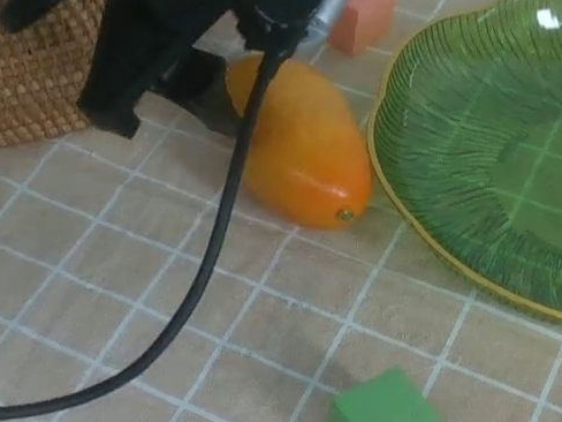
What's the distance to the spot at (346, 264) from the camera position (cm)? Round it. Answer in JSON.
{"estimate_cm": 54}

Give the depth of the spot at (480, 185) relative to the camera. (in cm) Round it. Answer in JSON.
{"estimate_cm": 58}

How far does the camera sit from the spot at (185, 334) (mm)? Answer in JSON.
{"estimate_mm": 508}

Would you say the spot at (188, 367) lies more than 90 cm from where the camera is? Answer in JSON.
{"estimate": false}

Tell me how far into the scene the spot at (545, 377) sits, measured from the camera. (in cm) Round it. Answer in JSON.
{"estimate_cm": 50}

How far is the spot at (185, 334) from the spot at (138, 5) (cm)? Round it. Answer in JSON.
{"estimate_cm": 17}

